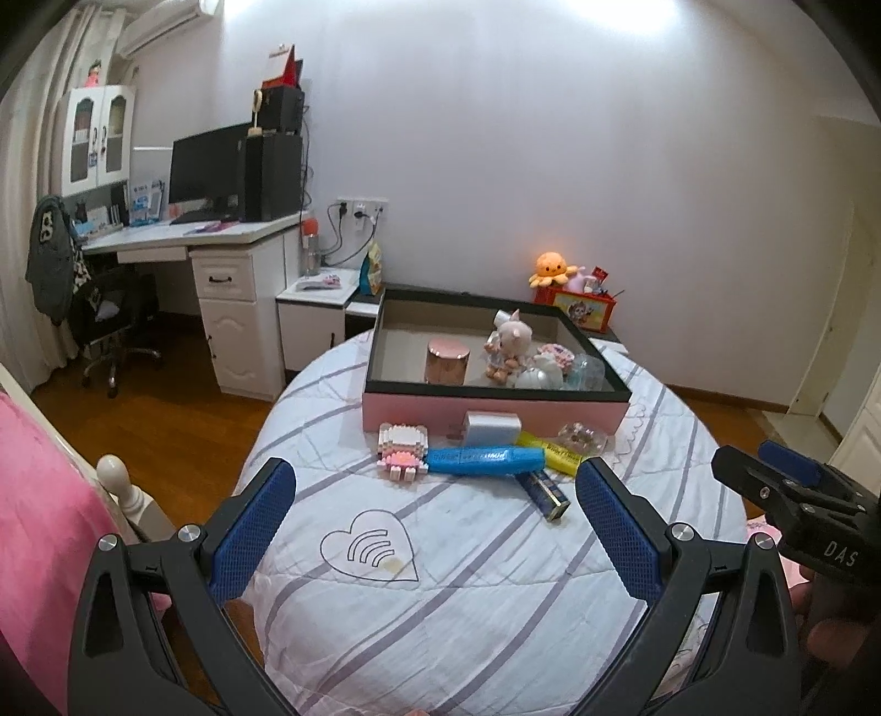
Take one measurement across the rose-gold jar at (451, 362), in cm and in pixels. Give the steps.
Actual span ≈ 4.4 cm
Edge pixels: (425, 359), (467, 364)
Span in the image = √((467 − 425)² + (364 − 359)²) = 42 px
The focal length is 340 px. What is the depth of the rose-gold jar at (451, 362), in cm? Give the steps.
Depth = focal length × actual span ÷ span in the image = 340 × 4.4 ÷ 42 = 35.6 cm
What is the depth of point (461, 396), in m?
0.301
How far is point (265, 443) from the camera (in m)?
0.280
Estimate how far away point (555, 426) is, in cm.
32.5
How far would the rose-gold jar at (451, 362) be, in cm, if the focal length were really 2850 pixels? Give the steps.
Depth = focal length × actual span ÷ span in the image = 2850 × 4.4 ÷ 42 = 298.6 cm
